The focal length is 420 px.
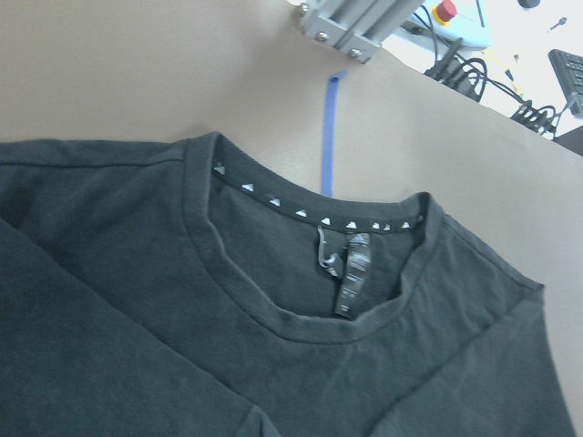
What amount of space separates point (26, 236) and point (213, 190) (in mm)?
100

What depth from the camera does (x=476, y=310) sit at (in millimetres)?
342

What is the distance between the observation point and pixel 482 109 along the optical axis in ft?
1.463

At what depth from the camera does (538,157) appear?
0.474 metres

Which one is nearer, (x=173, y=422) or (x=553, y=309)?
(x=173, y=422)

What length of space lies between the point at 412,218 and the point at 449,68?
0.300 metres

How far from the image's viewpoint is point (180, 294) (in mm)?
227

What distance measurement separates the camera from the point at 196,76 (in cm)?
28.0

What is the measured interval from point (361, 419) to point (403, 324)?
71 mm

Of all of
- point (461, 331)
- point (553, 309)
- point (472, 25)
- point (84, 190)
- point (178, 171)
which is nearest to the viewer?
point (84, 190)

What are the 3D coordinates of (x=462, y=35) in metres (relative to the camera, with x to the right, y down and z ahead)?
(0.252, -0.276, 0.626)

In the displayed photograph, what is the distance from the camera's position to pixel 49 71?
233 mm

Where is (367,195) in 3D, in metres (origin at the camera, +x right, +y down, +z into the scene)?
(0.058, -0.020, 0.326)

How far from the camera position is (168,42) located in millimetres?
277

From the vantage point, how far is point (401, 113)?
376mm

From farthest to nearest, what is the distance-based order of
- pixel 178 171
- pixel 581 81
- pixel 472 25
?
pixel 581 81 > pixel 472 25 > pixel 178 171

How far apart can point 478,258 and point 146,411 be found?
28.4 cm

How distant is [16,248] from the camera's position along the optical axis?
0.195m

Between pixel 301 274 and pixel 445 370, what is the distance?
13.3cm

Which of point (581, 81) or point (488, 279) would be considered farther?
point (581, 81)

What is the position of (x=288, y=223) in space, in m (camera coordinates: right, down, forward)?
(-0.002, 0.002, 0.278)

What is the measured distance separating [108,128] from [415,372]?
25.1 cm
